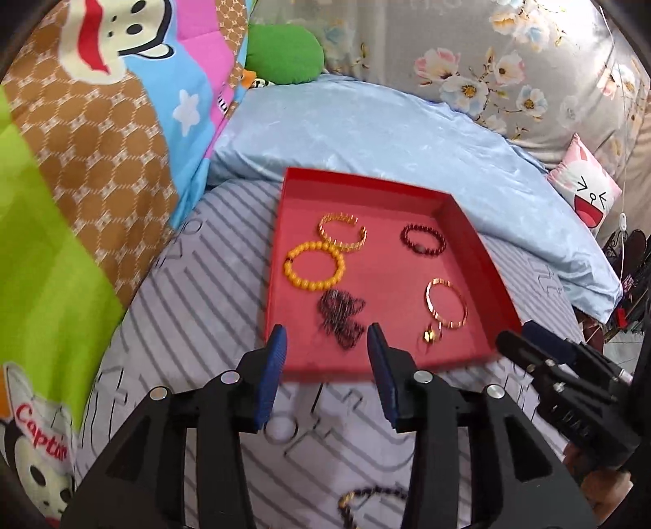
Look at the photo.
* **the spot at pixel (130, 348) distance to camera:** 161mm.
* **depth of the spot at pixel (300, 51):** 639mm.
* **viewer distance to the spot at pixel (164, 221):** 241mm.
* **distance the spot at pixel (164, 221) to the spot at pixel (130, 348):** 146mm.
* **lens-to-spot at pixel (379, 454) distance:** 149mm.
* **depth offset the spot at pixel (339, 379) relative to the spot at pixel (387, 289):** -79mm.
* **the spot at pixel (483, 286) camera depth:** 252mm.
